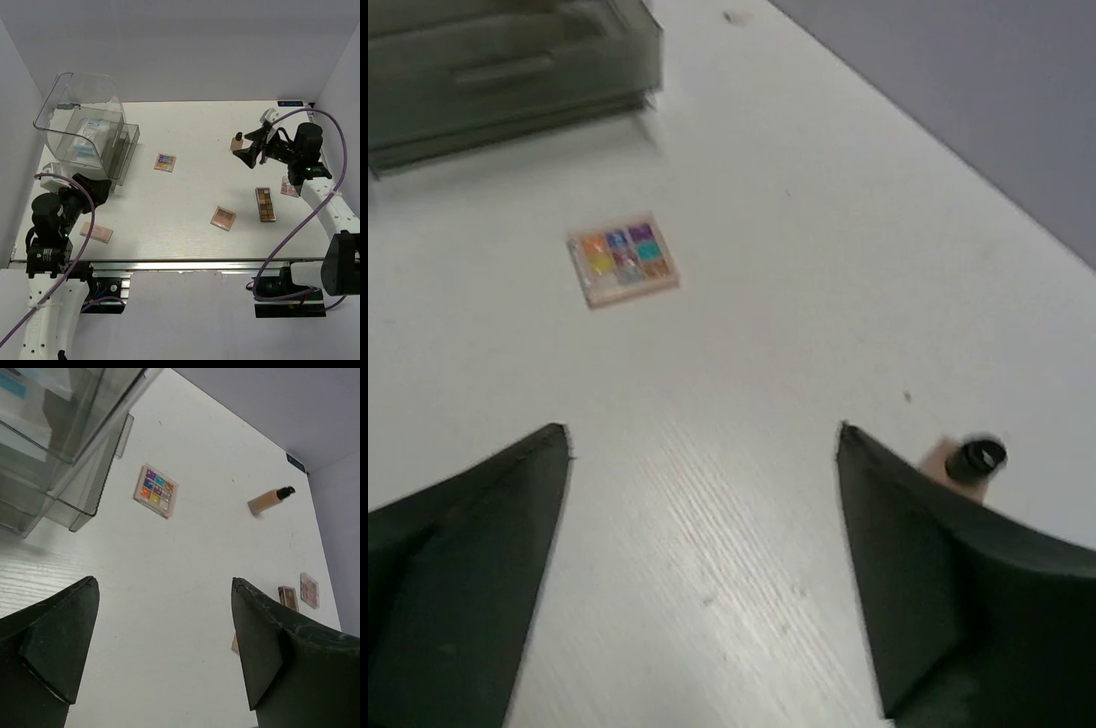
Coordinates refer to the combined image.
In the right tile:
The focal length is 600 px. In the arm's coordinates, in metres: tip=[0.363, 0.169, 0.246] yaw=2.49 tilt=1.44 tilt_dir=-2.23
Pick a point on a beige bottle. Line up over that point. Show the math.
Beige bottle: pixel (966, 460)
Spot straight below the gripper: (682, 608)
Gap right in the image: about 0.143 m
Gap up in the image: about 0.061 m
Image right, in the arm's axes = (cos(yaw), sin(yaw)) = (cos(2.49), sin(2.49)) = (-0.795, 0.606)
Image up, in the arm's axes = (-sin(yaw), cos(yaw)) = (-0.606, -0.795)
Move = gap right * image right + gap up * image up = 0.143 * (-0.795, 0.606) + 0.061 * (-0.606, -0.795) = (-0.151, 0.038) m
Target = tip + move = (0.363, 0.169) + (-0.151, 0.038) = (0.212, 0.207) m
Length of the move = sqrt((-0.151)^2 + 0.038^2) = 0.156 m
Lined up before moving (within 0.02 m)? 0.156 >= 0.02, so no
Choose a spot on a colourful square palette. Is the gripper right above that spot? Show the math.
Colourful square palette: pixel (623, 261)
Spot straight below the gripper: (682, 608)
Gap right in the image: about -0.057 m
Gap up in the image: about 0.252 m
Image right, in the arm's axes = (cos(yaw), sin(yaw)) = (cos(2.49), sin(2.49)) = (-0.795, 0.606)
Image up, in the arm's axes = (-sin(yaw), cos(yaw)) = (-0.606, -0.795)
Move = gap right * image right + gap up * image up = -0.057 * (-0.795, 0.606) + 0.252 * (-0.606, -0.795) = (-0.107, -0.235) m
Target = tip + move = (0.363, 0.169) + (-0.107, -0.235) = (0.256, -0.066) m
Length of the move = sqrt((-0.107)^2 + (-0.235)^2) = 0.258 m
Lined up (within 0.02 m)? 0.258 >= 0.02, so no
